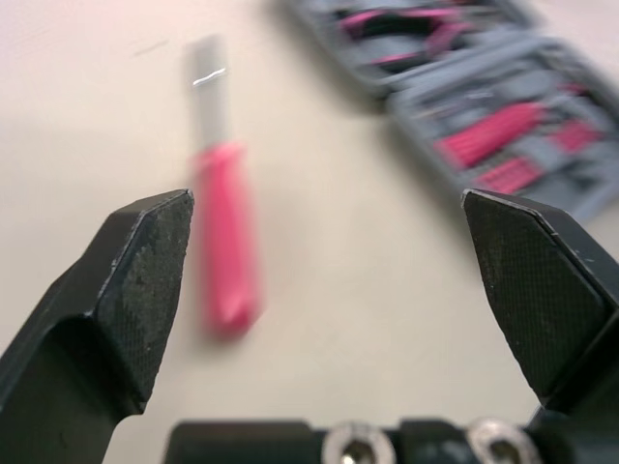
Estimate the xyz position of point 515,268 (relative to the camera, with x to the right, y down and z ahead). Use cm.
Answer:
(4.1, 0.7, 7.5)

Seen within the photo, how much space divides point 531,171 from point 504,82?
0.260 ft

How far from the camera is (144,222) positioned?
0.07 m

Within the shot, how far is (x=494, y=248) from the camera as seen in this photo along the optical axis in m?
0.08

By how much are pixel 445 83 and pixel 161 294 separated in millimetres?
248

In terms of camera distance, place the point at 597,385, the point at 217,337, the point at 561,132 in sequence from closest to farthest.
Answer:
the point at 597,385 < the point at 217,337 < the point at 561,132

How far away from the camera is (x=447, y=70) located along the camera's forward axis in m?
0.26

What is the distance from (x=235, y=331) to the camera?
15.6 centimetres

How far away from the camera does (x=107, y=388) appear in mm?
62

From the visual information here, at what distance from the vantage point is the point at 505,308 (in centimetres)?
7.8

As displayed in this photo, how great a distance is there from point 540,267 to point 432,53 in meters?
0.25

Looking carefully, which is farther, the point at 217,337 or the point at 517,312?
the point at 217,337

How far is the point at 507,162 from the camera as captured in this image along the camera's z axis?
232mm

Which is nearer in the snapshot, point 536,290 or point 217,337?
point 536,290

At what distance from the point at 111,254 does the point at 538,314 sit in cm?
7.5

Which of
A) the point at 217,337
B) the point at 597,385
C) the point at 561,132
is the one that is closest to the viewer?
the point at 597,385

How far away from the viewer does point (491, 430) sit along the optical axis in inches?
2.18

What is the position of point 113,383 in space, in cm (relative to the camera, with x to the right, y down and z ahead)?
(-3.2, 2.5, 6.2)

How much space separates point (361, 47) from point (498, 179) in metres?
0.13

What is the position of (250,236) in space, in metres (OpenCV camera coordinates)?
(-0.028, 0.003, 0.181)

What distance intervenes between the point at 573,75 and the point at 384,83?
0.16m

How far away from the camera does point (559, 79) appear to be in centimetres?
28.0
